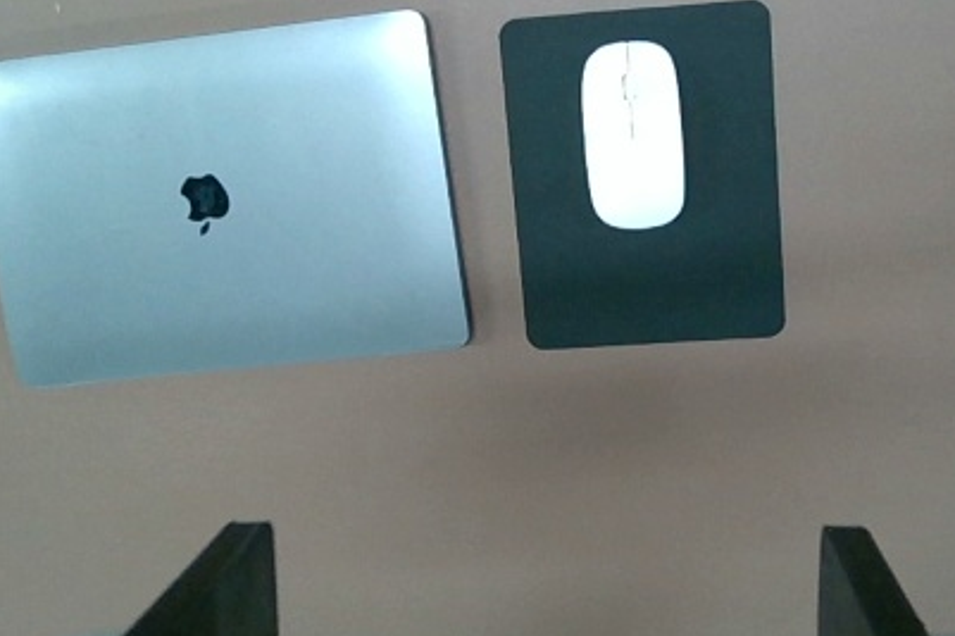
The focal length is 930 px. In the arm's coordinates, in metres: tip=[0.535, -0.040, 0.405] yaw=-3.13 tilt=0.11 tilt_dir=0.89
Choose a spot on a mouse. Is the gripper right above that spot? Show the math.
Mouse: at (634, 136)
Spot straight below the gripper: (639, 182)
Offset right in the picture: about -0.002 m
Offset up in the picture: about 0.028 m
Picture right, in the arm's axes = (cos(yaw), sin(yaw)) = (cos(-3.13), sin(-3.13)) = (-1.000, -0.012)
Picture up, in the arm's axes = (-sin(yaw), cos(yaw)) = (0.012, -1.000)
Move = offset right * picture right + offset up * picture up = -0.002 * (-1.000, -0.012) + 0.028 * (0.012, -1.000) = (0.002, -0.028) m
Target = tip + move = (0.535, -0.040) + (0.002, -0.028) = (0.537, -0.068) m
Distance to move = sqrt(0.002^2 + (-0.028)^2) = 0.028 m
Lined up (within 0.02 m)? 0.028 >= 0.02, so no
